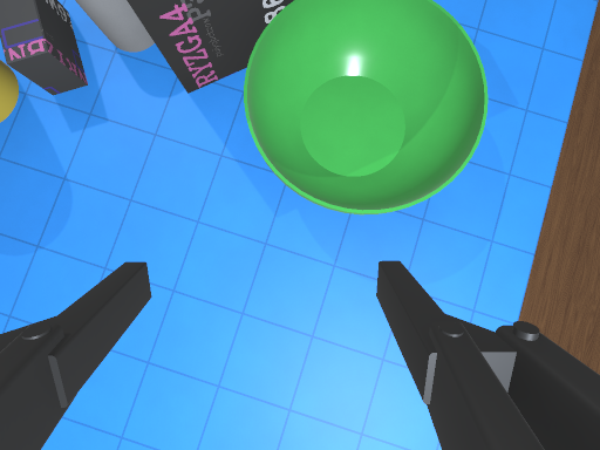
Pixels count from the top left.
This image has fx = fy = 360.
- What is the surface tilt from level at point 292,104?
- 37 degrees
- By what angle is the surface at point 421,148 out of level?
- 42 degrees
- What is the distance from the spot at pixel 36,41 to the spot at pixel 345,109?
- 19.9cm
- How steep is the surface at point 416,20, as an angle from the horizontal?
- 74 degrees
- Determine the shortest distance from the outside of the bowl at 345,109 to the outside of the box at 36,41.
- 12.6cm
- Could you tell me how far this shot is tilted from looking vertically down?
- 6 degrees
